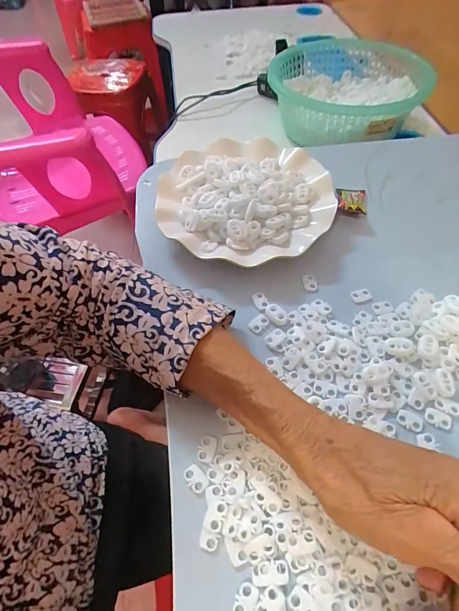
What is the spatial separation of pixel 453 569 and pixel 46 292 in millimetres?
268

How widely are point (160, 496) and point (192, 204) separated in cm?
37.1

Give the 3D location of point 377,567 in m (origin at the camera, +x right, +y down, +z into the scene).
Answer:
(0.089, 0.158, 0.215)

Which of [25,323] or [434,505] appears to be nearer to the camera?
[434,505]

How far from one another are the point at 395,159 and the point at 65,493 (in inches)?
20.15

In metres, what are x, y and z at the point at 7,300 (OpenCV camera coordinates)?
(-0.139, -0.003, 0.225)

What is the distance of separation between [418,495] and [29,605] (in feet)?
1.00

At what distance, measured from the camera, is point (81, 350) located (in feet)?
0.96

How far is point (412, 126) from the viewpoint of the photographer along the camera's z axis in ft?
1.99

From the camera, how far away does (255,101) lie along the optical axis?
729 millimetres

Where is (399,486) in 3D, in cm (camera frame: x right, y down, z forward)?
(7.9, 8.5, 16.6)

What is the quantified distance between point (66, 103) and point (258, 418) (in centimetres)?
123.8

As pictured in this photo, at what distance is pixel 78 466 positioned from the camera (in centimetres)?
36.9

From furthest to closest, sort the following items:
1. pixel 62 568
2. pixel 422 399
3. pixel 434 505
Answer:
1. pixel 62 568
2. pixel 422 399
3. pixel 434 505

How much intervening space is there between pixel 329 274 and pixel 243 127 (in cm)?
49.4

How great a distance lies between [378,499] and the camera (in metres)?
0.17

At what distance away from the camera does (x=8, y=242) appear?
0.23 metres

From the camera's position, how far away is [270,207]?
1.177 ft

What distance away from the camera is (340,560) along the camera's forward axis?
8.57 inches

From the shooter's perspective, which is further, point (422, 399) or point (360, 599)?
point (422, 399)

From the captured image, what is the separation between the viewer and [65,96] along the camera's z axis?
3.594ft

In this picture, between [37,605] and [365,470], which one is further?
[37,605]

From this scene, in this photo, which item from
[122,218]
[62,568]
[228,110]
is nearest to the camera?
[62,568]
